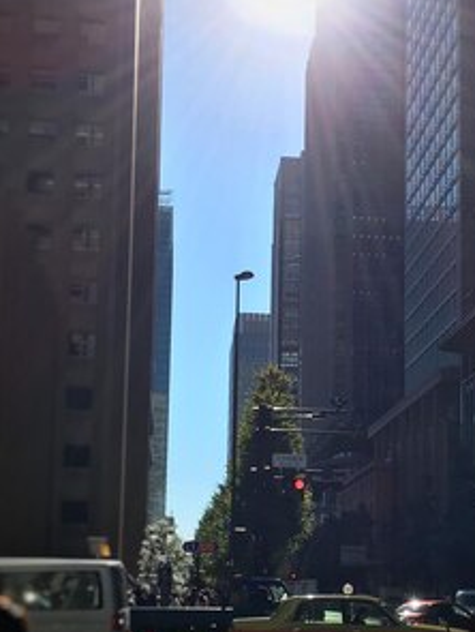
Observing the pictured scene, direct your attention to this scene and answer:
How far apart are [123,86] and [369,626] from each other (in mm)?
13299

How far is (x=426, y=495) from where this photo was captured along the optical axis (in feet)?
29.7

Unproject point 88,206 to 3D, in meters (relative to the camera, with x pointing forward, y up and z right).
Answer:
(2.15, 0.22, -0.31)

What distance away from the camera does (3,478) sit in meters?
2.06

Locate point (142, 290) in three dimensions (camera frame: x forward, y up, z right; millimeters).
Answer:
(2441, 57, -225)

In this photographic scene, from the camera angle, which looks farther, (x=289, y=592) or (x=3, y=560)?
(x=289, y=592)

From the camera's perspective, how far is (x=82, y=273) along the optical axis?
2133mm

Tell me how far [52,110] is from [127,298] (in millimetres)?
449

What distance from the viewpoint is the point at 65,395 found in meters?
2.10

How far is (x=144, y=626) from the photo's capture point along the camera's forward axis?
2.87m

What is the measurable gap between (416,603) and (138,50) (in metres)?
30.2

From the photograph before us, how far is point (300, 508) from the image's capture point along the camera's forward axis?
65.3 meters

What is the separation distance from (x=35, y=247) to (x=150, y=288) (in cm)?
49

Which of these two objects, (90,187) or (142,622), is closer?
(90,187)

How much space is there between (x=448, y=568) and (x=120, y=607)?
1.77 m

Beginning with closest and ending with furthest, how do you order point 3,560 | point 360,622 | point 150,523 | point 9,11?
point 3,560 → point 9,11 → point 150,523 → point 360,622

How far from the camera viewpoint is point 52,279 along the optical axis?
6.96ft

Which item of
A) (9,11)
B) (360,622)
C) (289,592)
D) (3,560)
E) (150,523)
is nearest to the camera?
(3,560)

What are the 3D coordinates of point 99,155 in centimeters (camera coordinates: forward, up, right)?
(221, 33, -29)

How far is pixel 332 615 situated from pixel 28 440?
1417cm

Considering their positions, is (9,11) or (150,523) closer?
(9,11)

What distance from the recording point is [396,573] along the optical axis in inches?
2674

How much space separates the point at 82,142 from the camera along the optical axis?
222 cm
